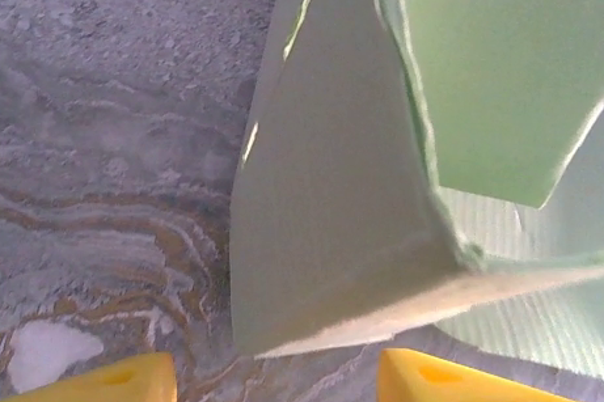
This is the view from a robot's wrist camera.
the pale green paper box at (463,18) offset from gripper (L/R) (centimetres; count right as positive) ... 2.4
